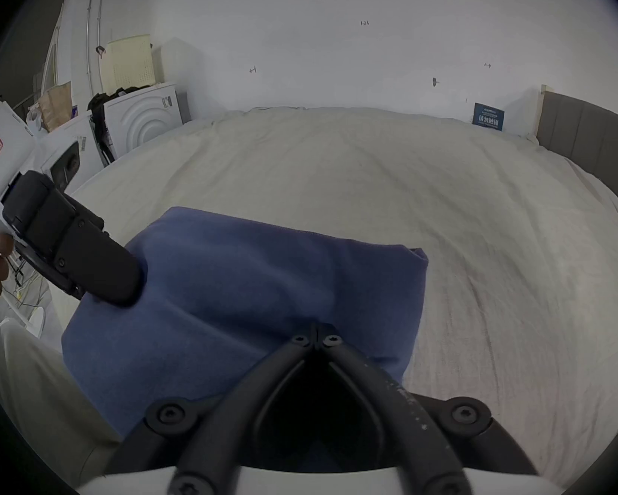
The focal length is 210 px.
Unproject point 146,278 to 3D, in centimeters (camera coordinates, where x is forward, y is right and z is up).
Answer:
(12.6, -12.0, -2.4)

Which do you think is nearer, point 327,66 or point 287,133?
point 287,133

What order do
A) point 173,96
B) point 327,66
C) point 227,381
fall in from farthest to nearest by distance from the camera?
point 173,96
point 327,66
point 227,381

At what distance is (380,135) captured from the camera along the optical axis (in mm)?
403

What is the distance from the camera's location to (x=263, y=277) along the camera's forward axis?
4.74 inches

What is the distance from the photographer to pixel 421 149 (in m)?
0.337

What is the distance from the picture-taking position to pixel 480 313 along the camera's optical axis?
0.376ft

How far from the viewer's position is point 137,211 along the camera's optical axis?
26.2 centimetres

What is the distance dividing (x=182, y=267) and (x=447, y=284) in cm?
19.0

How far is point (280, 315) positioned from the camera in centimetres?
11.3

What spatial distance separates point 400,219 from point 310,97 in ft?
3.506

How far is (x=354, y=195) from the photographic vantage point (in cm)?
23.3

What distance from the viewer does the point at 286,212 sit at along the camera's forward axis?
0.720 feet

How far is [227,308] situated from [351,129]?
1.609 ft

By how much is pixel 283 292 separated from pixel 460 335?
0.388ft

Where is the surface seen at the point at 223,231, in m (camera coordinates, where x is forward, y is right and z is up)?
(0.139, -0.059, 0.010)

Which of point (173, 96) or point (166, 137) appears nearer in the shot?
point (166, 137)

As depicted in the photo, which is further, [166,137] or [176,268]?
[166,137]

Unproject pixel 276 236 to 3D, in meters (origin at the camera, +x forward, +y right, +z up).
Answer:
(0.134, -0.021, 0.007)

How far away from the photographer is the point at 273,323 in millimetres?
112

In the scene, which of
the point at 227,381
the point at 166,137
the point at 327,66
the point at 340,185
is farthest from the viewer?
the point at 327,66

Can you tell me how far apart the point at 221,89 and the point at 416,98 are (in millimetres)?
1172

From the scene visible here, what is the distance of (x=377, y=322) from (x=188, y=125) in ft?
4.255
